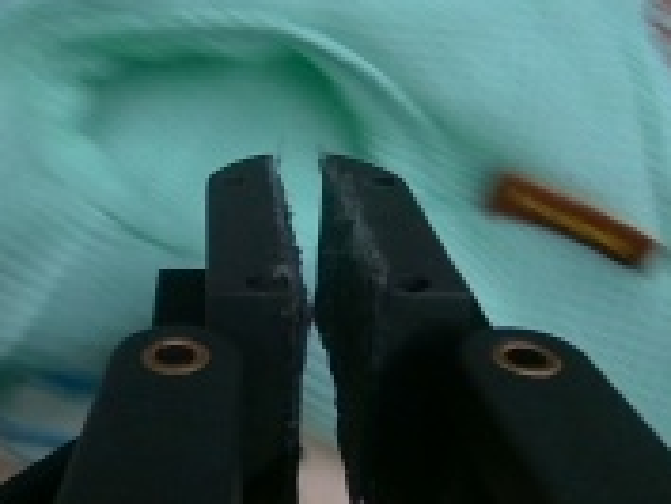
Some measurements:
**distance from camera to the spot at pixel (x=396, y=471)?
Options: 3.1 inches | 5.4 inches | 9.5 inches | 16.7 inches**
3.1 inches

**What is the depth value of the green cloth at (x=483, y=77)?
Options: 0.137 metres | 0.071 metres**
0.137 metres

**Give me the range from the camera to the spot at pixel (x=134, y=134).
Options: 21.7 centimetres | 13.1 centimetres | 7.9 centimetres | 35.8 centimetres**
13.1 centimetres

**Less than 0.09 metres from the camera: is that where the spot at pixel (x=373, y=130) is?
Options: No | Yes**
No

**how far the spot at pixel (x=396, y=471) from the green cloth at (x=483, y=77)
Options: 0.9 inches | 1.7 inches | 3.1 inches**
3.1 inches

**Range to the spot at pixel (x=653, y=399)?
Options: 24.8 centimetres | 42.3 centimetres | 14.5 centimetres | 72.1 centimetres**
14.5 centimetres

